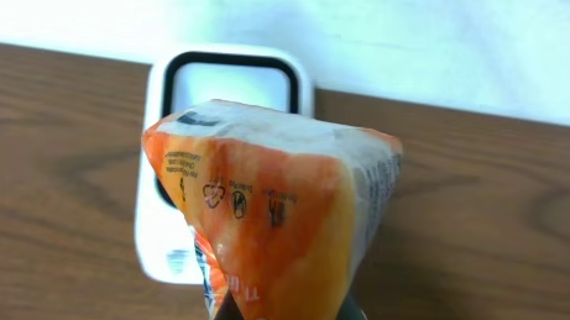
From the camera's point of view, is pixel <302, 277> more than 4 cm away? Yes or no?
Yes
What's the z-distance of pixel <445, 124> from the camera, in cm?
Estimated at 33.2 cm.
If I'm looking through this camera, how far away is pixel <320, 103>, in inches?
The camera is 12.7 in from pixel <320, 103>.
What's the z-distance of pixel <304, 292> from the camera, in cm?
Maybe 6.6 cm.
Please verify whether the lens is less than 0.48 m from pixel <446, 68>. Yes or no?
Yes
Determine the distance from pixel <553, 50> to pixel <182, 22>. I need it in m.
It's about 0.258 m.
